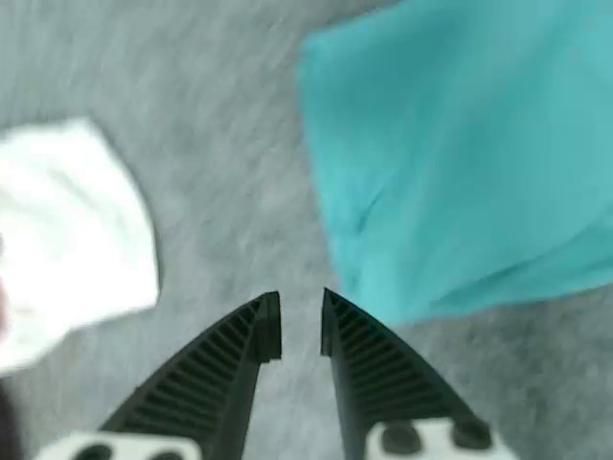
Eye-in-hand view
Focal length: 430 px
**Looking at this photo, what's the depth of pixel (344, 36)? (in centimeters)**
20.4 centimeters

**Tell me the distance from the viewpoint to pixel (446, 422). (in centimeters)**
7.8 centimeters

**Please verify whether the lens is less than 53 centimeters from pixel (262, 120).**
Yes

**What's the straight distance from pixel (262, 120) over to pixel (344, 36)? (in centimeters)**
5.5 centimeters

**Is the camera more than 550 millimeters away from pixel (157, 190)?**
No

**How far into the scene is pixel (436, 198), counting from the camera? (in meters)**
0.214 meters

